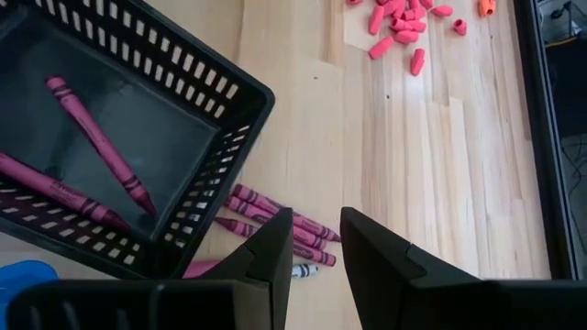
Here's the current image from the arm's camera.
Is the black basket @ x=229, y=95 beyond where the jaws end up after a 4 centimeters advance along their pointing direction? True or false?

True

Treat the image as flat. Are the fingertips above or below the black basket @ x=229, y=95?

Below

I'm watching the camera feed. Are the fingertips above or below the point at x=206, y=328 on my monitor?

Above

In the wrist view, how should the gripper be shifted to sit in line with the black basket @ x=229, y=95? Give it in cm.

Left: 4.9 centimeters, up: 3.3 centimeters

